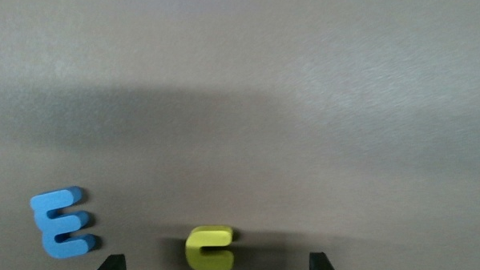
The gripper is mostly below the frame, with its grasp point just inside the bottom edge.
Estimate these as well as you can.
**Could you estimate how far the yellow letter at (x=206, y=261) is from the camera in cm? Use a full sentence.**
As far as I can tell, the yellow letter at (x=206, y=261) is 16.2 centimeters from the camera.

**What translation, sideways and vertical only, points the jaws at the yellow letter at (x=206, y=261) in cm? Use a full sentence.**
Getting the TCP in line with the yellow letter at (x=206, y=261) takes 0.6 centimeters to the left and 0.1 centimeters down.

